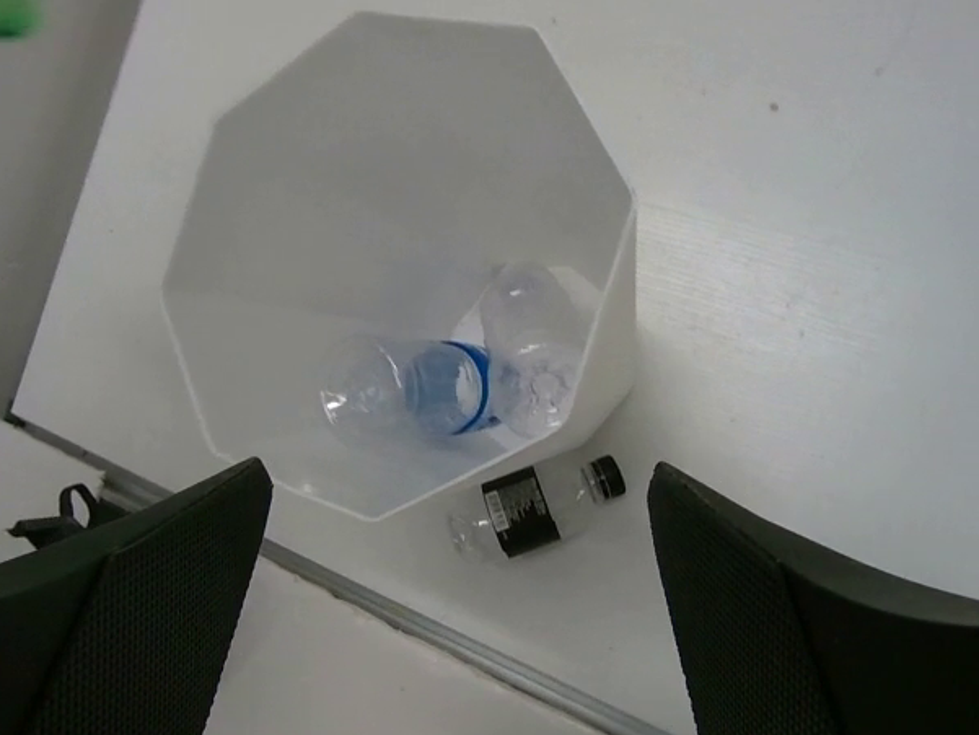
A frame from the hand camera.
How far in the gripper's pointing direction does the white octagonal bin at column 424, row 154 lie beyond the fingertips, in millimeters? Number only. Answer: 253
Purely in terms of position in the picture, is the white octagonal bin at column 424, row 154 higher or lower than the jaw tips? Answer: higher
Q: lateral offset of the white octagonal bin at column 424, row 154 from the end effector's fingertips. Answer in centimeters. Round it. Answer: 3 left
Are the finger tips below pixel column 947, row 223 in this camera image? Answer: yes
